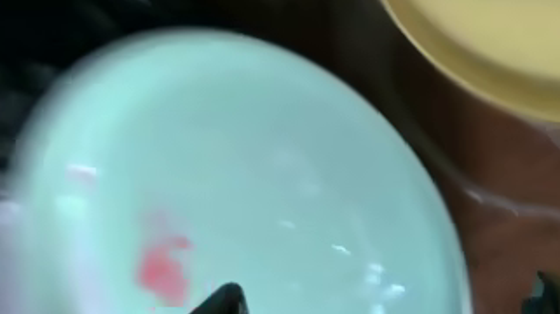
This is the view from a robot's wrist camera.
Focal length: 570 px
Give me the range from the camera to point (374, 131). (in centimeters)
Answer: approx. 21.3 centimeters
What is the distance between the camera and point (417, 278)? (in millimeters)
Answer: approx. 217 millimeters
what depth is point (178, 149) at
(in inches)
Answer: approx. 9.1 inches
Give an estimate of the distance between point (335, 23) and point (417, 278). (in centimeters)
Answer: approx. 10.5 centimeters
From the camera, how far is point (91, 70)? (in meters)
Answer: approx. 0.238 meters
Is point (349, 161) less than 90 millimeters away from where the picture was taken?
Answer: no
